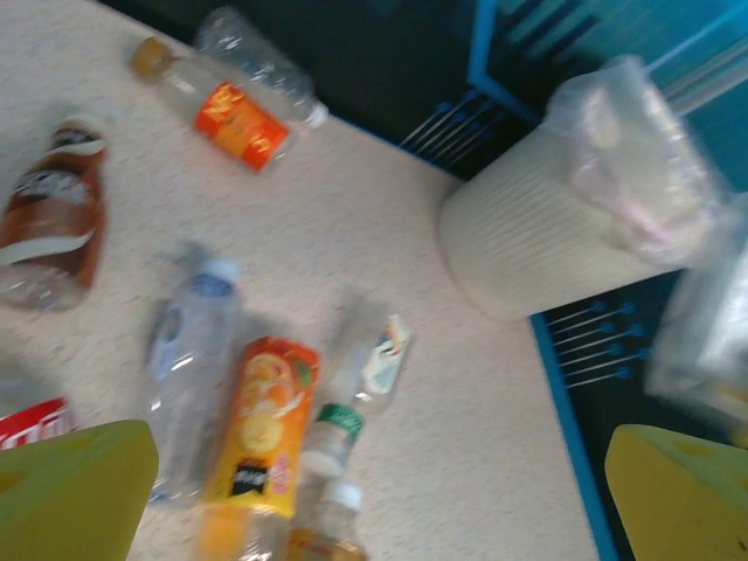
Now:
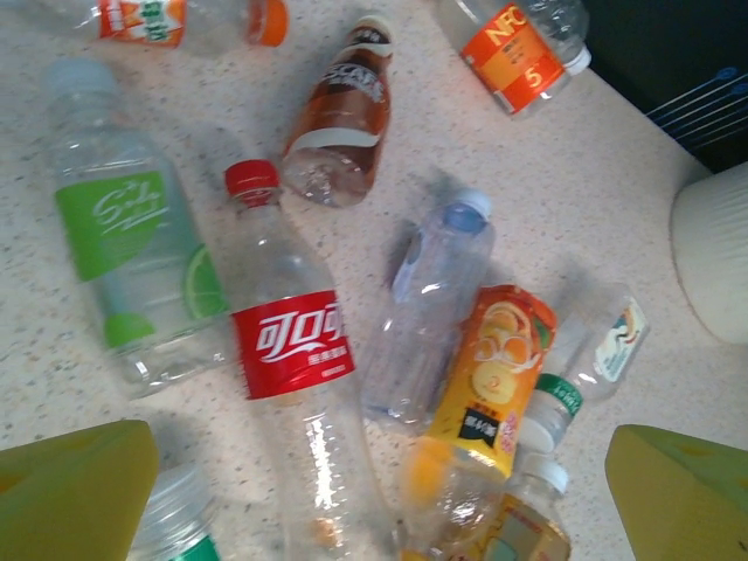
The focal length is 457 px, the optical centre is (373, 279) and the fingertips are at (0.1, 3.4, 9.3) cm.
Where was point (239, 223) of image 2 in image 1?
out of view
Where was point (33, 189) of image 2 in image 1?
out of view
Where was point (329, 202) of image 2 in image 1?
[54, 307]
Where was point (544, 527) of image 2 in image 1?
[333, 549]
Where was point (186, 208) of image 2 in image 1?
out of view
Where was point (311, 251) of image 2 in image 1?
[47, 359]
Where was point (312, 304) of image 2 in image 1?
[26, 421]
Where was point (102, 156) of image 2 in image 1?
out of view
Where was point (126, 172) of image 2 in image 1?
out of view
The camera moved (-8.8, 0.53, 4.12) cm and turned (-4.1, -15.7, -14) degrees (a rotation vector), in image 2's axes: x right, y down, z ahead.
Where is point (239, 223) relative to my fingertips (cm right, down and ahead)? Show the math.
Match in image 1: out of view, so can't triangulate
Estimated depth ≈ 25.5 cm
Right of the camera = (x - centre x) × depth / focal length = (239 - 373) × 25.5 / 457 = -7.5 cm
Down from the camera = (y - centre y) × depth / focal length = (223 - 279) × 25.5 / 457 = -3.1 cm
From the fingertips = (right, down, depth) - fingertips = (-7.5, -3.1, 25.5) - (0.1, 3.4, 9.3) = (-7.6, -6.5, 16.2) cm
Between the fingers? no
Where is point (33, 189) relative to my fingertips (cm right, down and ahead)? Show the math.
Match in image 1: out of view, so can't triangulate
Estimated depth ≈ 23.0 cm
Right of the camera ≈ -17.4 cm
Down from the camera ≈ -4.6 cm
From the fingertips = (right, down, depth) - fingertips = (-17.4, -4.6, 23.0) - (0.1, 3.4, 9.3) = (-17.5, -8.0, 13.7) cm
Between the fingers? no
